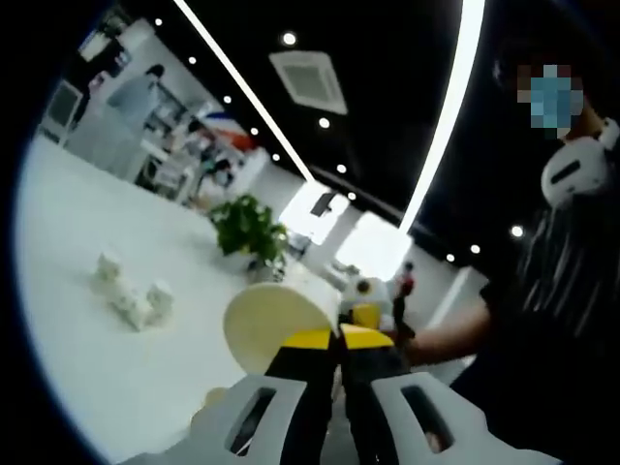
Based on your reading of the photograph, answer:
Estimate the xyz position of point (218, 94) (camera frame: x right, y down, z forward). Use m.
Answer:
(-2.832, -3.580, 3.603)

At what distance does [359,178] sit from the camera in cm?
452.1

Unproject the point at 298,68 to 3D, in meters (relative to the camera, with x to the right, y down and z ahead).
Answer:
(-0.382, -1.939, 1.734)

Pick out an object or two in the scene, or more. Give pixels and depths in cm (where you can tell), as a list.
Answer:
- white table [87, 368]
- paper cup [272, 324]: 10.5 cm

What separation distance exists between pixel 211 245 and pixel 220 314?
51.5cm

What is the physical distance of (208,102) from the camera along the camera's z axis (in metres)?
3.534

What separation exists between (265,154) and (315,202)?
4738 mm

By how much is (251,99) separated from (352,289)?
4203 mm

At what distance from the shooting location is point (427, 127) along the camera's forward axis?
206.2 centimetres

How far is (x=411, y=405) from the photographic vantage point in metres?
0.046

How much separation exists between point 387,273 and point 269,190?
13.493 feet

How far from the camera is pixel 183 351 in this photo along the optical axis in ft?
0.881

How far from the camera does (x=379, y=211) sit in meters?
5.571

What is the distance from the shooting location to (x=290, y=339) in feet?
0.303

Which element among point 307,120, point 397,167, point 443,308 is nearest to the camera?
point 397,167

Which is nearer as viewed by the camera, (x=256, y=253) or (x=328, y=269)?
(x=256, y=253)

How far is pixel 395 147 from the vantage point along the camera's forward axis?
9.241ft

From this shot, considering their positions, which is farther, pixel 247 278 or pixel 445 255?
pixel 445 255
